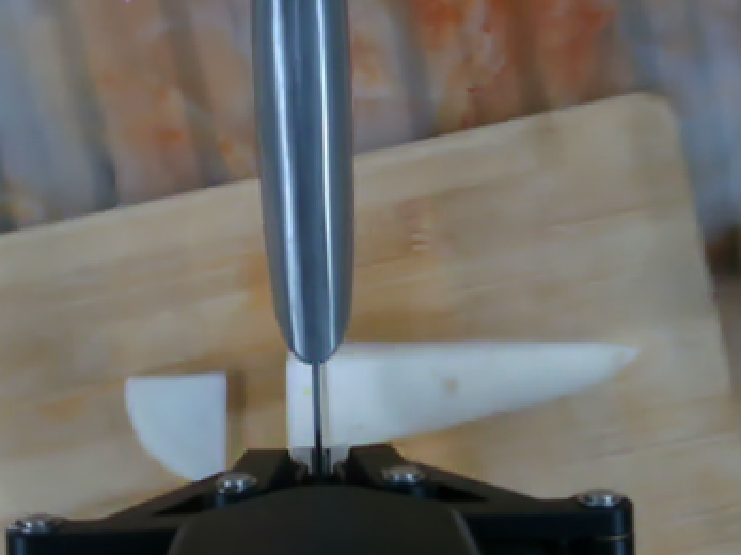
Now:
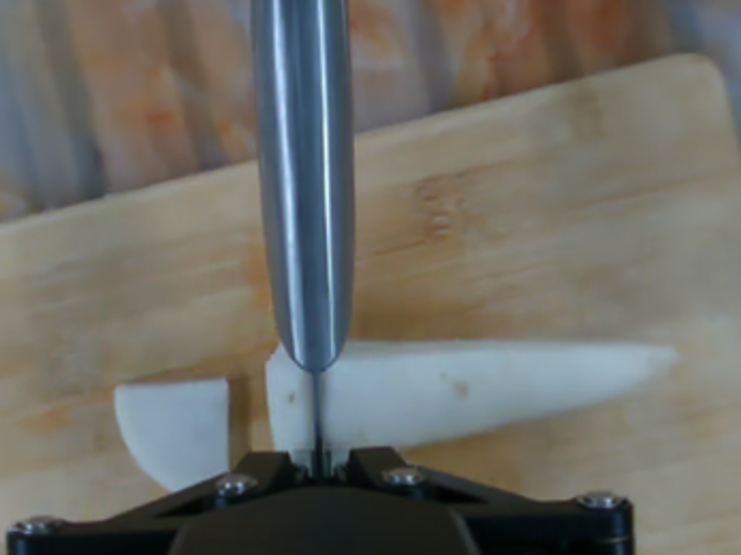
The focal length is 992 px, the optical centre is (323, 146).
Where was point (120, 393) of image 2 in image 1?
[131, 384]
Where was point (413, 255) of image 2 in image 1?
[393, 267]
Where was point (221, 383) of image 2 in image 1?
[220, 377]
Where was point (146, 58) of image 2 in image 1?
[155, 80]
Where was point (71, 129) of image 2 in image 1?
[86, 142]
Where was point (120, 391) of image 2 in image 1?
[131, 382]
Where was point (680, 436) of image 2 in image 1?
[623, 433]
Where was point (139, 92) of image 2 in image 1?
[149, 111]
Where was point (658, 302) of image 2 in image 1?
[609, 314]
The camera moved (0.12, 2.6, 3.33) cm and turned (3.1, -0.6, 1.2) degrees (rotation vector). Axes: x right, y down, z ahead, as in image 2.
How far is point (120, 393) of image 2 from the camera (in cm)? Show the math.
In image 1: (131, 384)
Lens distortion: small
With the camera's turn undone = (131, 384) rotated by (-3.1, 0.6, -1.2) degrees = (145, 445)
Shift in y = 445 - 393 = 52 px
Pixels from centre = 445 - 146 = 299 px
Depth = (focal length × move down - pixels from centre × move ahead) / shift = (992 × 2.6 - 299 × 3.33) / 52 = (2579.2 - 995.67) / 52 = 1583.53 / 52 = 30.5 cm
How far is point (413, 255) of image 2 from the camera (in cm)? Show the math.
In image 1: (393, 267)
Lens distortion: small
With the camera's turn undone = (393, 267) rotated by (-3.1, 0.6, -1.2) degrees = (407, 320)
Shift in y = 320 - 255 = 65 px
Pixels from centre = 320 - 146 = 174 px
Depth = (focal length × move down - pixels from centre × move ahead) / shift = (992 × 2.6 - 174 × 3.33) / 65 = (2579.2 - 579.42) / 65 = 1999.78 / 65 = 30.8 cm
